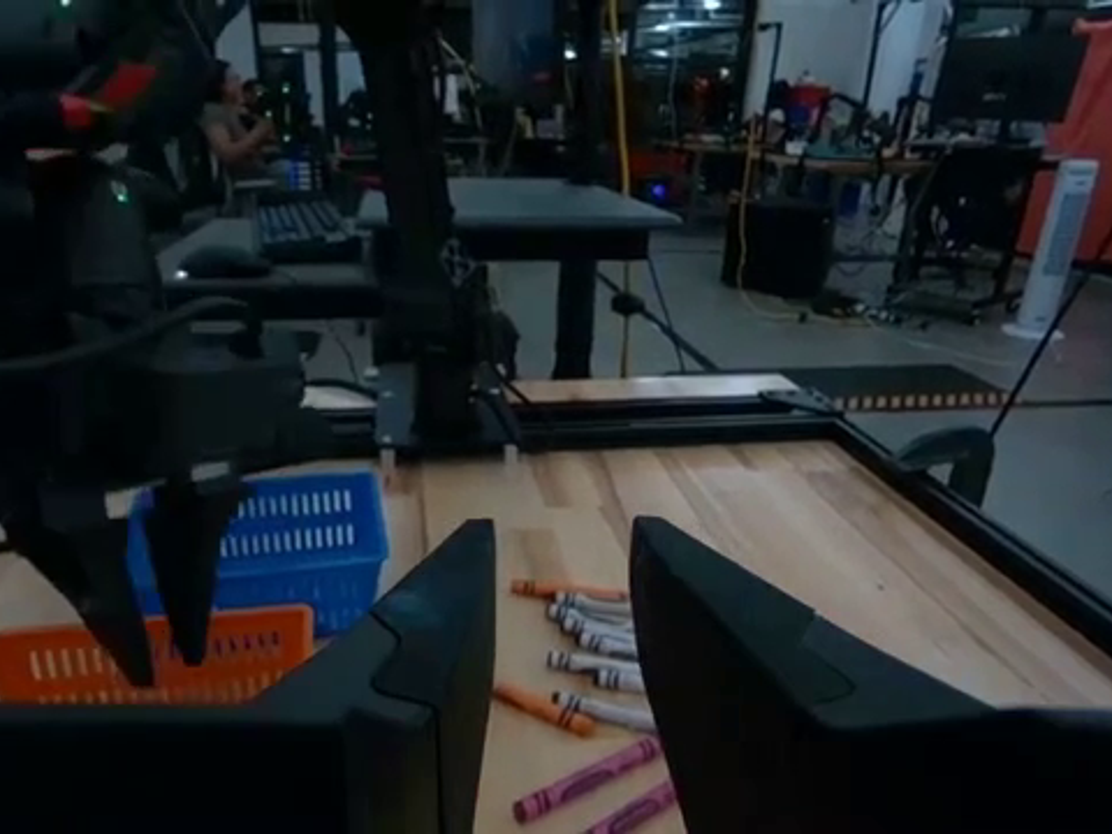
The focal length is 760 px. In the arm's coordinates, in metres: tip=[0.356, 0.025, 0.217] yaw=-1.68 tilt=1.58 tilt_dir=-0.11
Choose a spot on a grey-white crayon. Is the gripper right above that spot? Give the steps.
Grey-white crayon: at (575, 703)
Going straight down, the gripper lands: below the image
Gap right in the image ≈ 0.039 m
Gap up in the image ≈ 0.221 m
Image right, in the arm's axes = (cos(yaw), sin(yaw)) = (cos(-1.68), sin(-1.68)) = (-0.109, -0.994)
Image up, in the arm's axes = (-sin(yaw), cos(yaw)) = (0.994, -0.109)
Move = gap right × image right + gap up × image up = 0.039 × (-0.109, -0.994) + 0.221 × (0.994, -0.109) = (0.215, -0.063) m
New position = tip + move = (0.356, 0.025) + (0.215, -0.063) = (0.571, -0.038) m
Length of the move = √(0.215² + (-0.063)²) = 0.224 m
Lined up (within 0.02 m)? 0.224 ≥ 0.02, so no
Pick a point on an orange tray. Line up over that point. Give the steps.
Orange tray: at (40, 663)
Going straight down, the gripper lands: below the image
Gap right in the image ≈ -0.222 m
Gap up in the image ≈ 0.201 m
Image right, in the arm's axes = (cos(yaw), sin(yaw)) = (cos(-1.68), sin(-1.68)) = (-0.109, -0.994)
Image up, in the arm's axes = (-sin(yaw), cos(yaw)) = (0.994, -0.109)
Move = gap right × image right + gap up × image up = -0.222 × (-0.109, -0.994) + 0.201 × (0.994, -0.109) = (0.224, 0.199) m
New position = tip + move = (0.356, 0.025) + (0.224, 0.199) = (0.580, 0.224) m
Length of the move = √(0.224² + 0.199²) = 0.300 m
Lined up to begin with (within 0.02 m)? 0.300 ≥ 0.02, so no
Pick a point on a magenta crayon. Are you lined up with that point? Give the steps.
Magenta crayon: at (589, 777)
Going straight down, the gripper lands: below the image
Gap right in the image ≈ 0.041 m
Gap up in the image ≈ 0.175 m
Image right, in the arm's axes = (cos(yaw), sin(yaw)) = (cos(-1.68), sin(-1.68)) = (-0.109, -0.994)
Image up, in the arm's axes = (-sin(yaw), cos(yaw)) = (0.994, -0.109)
Move = gap right × image right + gap up × image up = 0.041 × (-0.109, -0.994) + 0.175 × (0.994, -0.109) = (0.169, -0.060) m
New position = tip + move = (0.356, 0.025) + (0.169, -0.060) = (0.525, -0.035) m
Length of the move = √(0.169² + (-0.060)²) = 0.179 m
Lined up (within 0.02 m)? 0.179 ≥ 0.02, so no
